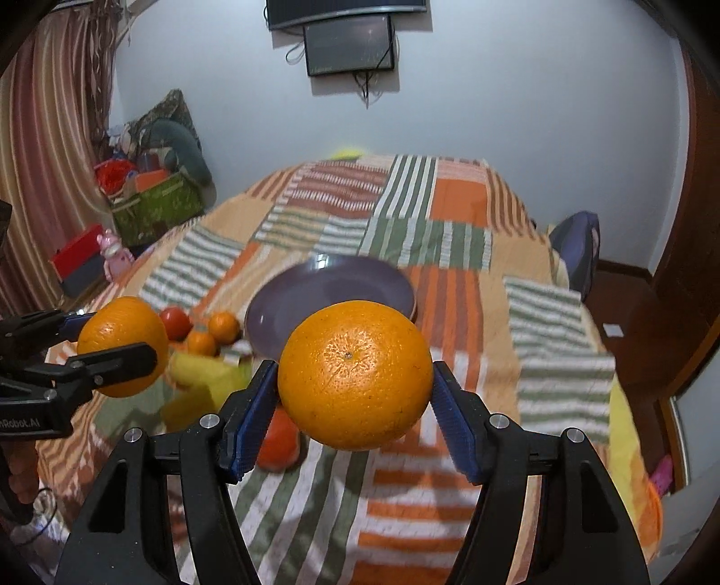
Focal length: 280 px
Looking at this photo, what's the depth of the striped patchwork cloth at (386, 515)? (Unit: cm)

13.9 centimeters

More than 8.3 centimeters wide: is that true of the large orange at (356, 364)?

no

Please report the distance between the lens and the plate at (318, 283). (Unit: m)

0.352 meters

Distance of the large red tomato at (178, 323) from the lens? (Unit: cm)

30.2 centimeters

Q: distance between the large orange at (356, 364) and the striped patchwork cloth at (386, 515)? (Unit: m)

0.126 meters

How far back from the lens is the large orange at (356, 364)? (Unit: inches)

3.8 inches

